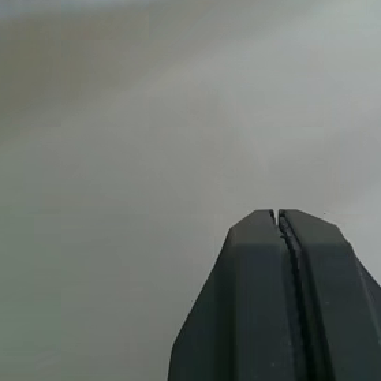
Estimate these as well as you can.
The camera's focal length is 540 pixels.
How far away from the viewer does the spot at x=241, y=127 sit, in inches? 5.2 inches
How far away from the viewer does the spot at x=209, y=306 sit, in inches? 2.7 inches
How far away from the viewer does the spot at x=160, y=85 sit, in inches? 4.8 inches
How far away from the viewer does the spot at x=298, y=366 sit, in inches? 2.5 inches
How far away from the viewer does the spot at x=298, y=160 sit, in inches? 5.4 inches
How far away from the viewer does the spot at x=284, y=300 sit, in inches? 2.6 inches
